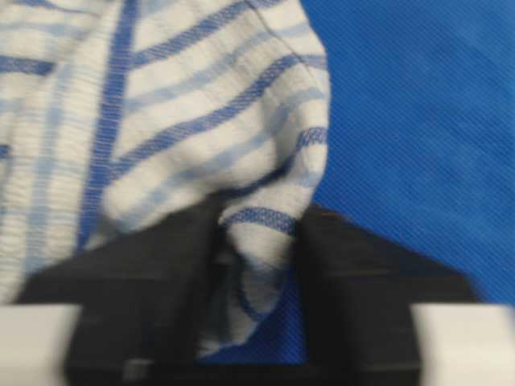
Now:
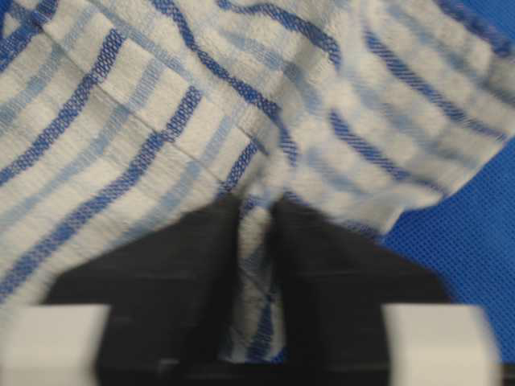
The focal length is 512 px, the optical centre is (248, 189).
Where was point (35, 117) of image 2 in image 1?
out of view
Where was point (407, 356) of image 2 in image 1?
on the gripper
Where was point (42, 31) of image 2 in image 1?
out of view
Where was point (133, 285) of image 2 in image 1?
on the gripper
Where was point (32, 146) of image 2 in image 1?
out of view
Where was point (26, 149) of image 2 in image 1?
out of view
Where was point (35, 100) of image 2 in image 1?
out of view
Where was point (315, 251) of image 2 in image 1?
on the gripper
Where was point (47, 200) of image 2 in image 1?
out of view
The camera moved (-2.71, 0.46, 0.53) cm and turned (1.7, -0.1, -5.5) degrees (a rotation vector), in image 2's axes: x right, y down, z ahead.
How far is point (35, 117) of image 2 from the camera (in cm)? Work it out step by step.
In image 1: out of view, so can't triangulate
Depth ≈ 14.9 cm
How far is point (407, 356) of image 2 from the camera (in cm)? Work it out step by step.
In image 1: it moves with the camera, so can't triangulate
Depth ≈ 7.4 cm
